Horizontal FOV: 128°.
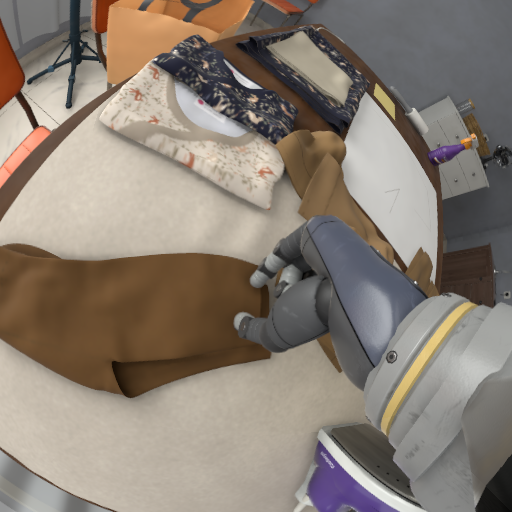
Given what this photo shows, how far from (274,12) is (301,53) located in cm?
217.1

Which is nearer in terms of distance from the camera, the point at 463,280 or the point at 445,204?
the point at 463,280

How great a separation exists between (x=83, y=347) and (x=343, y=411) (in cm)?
31.5

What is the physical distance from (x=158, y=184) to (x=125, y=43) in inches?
19.31

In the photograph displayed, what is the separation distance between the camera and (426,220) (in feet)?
1.582

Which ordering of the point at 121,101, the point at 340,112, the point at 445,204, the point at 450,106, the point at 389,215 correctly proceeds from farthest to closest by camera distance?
1. the point at 445,204
2. the point at 450,106
3. the point at 389,215
4. the point at 340,112
5. the point at 121,101

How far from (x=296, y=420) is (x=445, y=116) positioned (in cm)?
215.0

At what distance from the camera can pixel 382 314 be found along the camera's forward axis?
67 mm

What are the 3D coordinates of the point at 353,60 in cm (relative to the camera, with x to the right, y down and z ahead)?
(32.1, -64.5, 50.9)

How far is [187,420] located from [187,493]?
107 millimetres

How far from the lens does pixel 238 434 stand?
0.182m

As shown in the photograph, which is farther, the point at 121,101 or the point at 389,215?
the point at 389,215

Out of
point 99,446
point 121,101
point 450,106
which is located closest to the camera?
point 99,446

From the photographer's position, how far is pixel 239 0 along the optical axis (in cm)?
37.4

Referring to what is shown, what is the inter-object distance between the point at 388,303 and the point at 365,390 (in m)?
0.032

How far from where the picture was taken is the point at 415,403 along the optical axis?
41 mm

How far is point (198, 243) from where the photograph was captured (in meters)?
0.196

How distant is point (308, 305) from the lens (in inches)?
3.79

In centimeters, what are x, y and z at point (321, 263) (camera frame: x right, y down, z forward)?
(3.1, 0.4, 10.7)

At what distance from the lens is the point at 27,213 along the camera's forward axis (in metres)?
0.124

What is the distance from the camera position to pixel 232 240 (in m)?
0.213

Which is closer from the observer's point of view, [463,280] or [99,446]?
[99,446]

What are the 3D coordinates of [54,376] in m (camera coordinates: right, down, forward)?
(-0.166, 0.099, 0.117)
